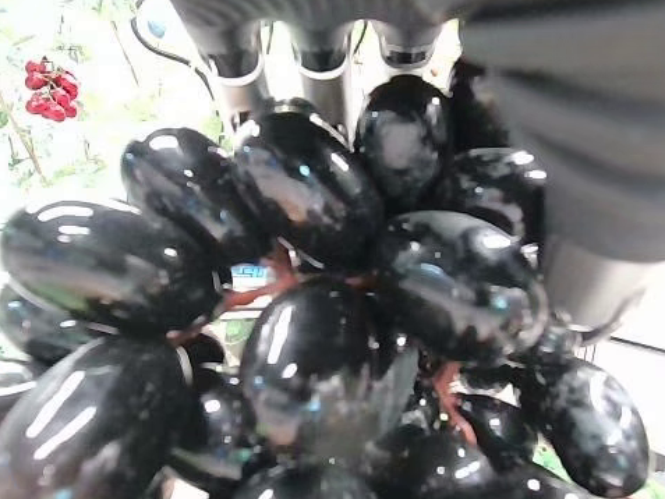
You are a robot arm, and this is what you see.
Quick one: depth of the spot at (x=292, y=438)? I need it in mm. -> Roughly 68 millimeters
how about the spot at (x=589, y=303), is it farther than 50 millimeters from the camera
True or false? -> True
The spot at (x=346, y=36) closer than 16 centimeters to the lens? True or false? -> True
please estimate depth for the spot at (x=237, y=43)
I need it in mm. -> Roughly 96 millimeters
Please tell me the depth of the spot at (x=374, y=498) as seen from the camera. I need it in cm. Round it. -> Roughly 7 centimeters
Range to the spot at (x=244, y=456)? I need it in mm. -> Roughly 74 millimeters
